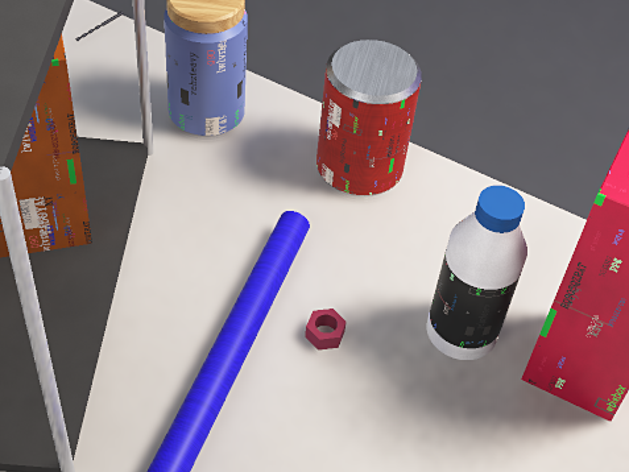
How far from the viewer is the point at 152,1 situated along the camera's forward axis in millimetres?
2280

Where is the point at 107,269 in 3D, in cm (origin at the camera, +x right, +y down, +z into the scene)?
(-15.3, 2.5, 74.9)

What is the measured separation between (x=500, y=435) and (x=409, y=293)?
0.433 feet

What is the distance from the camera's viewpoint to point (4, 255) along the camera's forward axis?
747mm

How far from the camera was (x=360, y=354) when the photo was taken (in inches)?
28.70

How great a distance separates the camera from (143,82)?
2.565 ft

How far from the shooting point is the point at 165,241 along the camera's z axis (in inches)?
30.85

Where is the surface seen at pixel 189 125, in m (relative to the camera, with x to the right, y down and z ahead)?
(-0.105, -0.093, 0.849)

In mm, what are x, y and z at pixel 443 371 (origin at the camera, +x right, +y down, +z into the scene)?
(93, 97, 724)

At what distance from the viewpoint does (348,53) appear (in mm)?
777

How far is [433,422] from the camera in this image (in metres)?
0.696

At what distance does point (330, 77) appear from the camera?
2.498 ft

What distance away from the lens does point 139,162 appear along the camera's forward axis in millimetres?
822

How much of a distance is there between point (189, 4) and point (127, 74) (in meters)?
0.152
